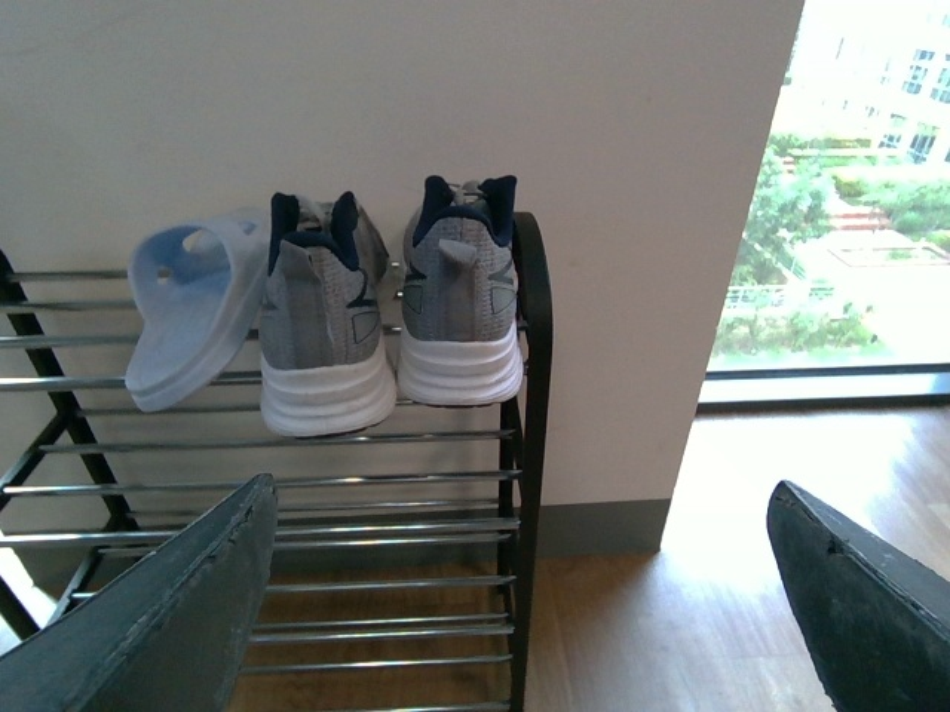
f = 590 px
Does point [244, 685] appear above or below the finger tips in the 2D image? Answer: In the 2D image, point [244, 685] is below the finger tips.
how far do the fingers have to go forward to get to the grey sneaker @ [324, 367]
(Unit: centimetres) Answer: Estimated 21 cm.
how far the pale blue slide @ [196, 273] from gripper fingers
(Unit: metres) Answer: It's 0.38 m.
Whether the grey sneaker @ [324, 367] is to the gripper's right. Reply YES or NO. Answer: NO
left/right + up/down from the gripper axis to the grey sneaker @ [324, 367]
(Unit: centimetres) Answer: Aligning the claw with the grey sneaker @ [324, 367] in the gripper frame takes 9 cm to the left and 10 cm down.
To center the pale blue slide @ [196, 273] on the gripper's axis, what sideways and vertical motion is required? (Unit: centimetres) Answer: Move 20 cm to the left and 8 cm down.
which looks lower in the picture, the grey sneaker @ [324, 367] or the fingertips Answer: The fingertips are lower in the picture.
